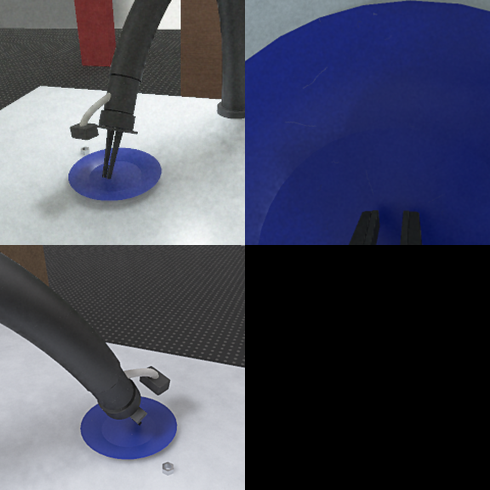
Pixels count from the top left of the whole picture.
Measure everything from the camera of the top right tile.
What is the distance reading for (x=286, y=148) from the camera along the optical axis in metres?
0.11

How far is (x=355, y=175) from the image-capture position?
10.0 centimetres

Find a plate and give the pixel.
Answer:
(447,143)

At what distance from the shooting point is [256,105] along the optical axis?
0.11m

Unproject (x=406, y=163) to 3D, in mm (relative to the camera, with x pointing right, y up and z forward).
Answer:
(14, -15, 94)

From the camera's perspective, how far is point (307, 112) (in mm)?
105

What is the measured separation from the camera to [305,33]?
10.4cm

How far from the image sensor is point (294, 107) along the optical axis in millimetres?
106

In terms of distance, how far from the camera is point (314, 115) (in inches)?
4.11

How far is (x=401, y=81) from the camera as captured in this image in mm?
92
